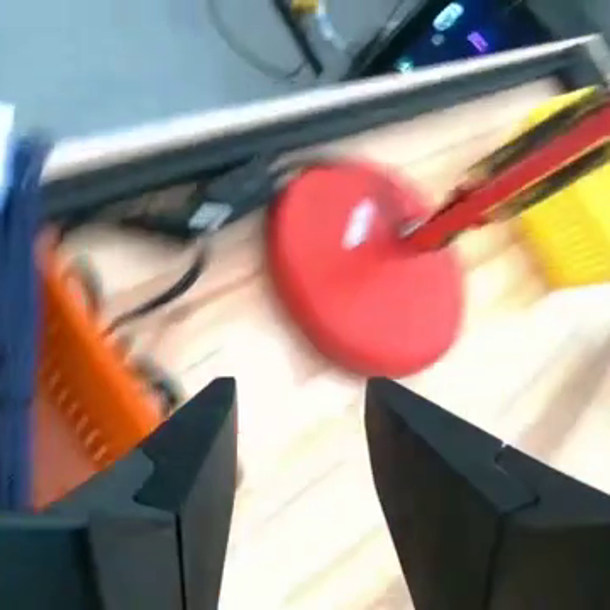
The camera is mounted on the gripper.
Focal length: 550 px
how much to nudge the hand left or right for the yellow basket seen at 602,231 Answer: Right 24.8cm
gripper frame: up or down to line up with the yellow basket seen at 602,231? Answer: Down
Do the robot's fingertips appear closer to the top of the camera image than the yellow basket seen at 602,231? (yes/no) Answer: No
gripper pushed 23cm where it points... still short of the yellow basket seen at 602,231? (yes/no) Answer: Yes
